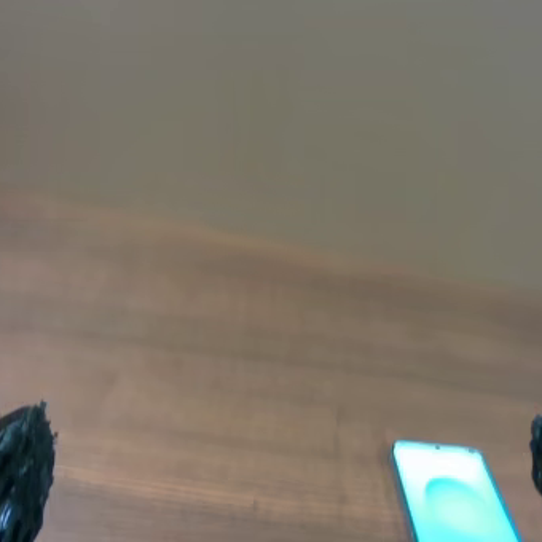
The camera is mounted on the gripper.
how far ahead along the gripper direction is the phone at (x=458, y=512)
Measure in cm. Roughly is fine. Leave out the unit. 15
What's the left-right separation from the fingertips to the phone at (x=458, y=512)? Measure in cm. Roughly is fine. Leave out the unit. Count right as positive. +10
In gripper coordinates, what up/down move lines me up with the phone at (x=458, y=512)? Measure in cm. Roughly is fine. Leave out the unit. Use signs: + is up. -21
